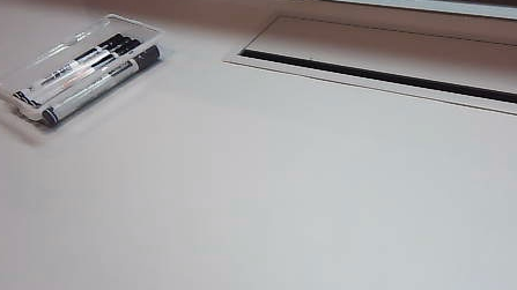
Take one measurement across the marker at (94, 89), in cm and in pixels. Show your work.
Physical span ≈ 14.6 cm
Edge pixels: (43, 121), (157, 50)
Span in pixels = √((157 − 43)² + (121 − 50)²) = 134 px
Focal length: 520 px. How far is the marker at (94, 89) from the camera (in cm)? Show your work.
Distance from the camera = focal length × physical span ÷ span in pixels = 520 × 14.6 ÷ 134 = 56.7 cm
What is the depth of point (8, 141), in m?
0.527
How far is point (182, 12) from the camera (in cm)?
68.9
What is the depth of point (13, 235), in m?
0.426
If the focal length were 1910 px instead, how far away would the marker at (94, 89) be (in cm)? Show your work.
Distance from the camera = focal length × physical span ÷ span in pixels = 1910 × 14.6 ÷ 134 = 208.1 cm
